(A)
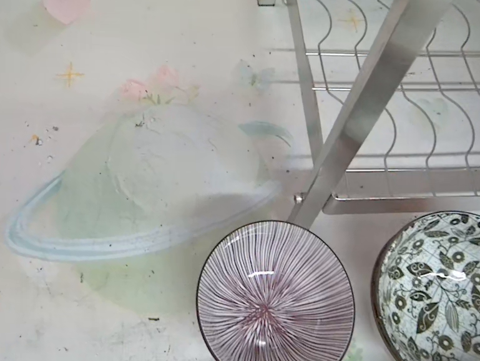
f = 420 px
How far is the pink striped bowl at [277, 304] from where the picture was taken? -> It's roughly 34.8cm from the lens.
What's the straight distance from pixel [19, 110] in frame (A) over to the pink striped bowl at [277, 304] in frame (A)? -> That's roughly 30.4cm.
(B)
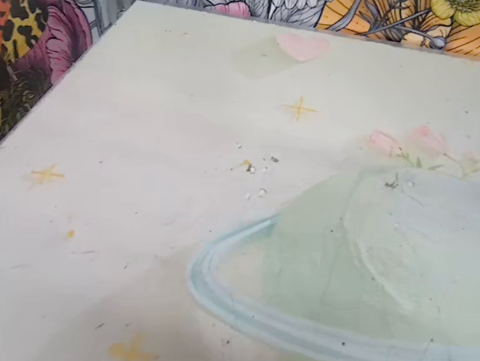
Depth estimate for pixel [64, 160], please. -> Close to 29.2cm.
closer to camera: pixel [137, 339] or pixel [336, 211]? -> That would be pixel [137, 339].
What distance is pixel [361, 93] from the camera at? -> 36.4cm, roughly.
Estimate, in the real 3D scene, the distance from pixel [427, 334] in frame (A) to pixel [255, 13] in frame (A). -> Looks like 36.0cm.
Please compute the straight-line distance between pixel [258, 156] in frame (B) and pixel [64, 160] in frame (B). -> About 13.8cm apart.
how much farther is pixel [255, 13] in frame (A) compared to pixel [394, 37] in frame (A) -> It's 30.3cm farther away.
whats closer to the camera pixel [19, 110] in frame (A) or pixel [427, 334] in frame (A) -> Pixel [427, 334] in frame (A) is closer to the camera.
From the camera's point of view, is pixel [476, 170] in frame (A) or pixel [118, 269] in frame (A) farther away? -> I think pixel [476, 170] in frame (A).
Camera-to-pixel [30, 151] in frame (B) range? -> Somewhere near 29.5cm.
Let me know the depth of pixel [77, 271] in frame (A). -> It's about 35.3cm away.
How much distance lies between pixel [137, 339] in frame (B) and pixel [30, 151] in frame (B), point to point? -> About 15.9cm.
